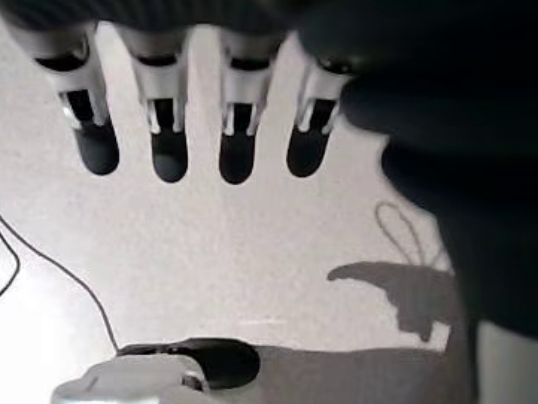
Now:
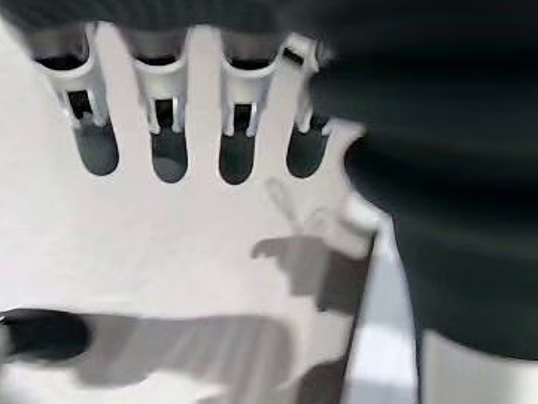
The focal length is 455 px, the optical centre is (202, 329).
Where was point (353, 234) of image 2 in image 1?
out of view
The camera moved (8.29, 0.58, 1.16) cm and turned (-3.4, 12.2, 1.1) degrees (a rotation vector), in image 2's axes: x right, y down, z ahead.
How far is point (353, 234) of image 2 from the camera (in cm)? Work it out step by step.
In image 1: out of view, so can't triangulate
Depth by eye ~ 62.8 cm
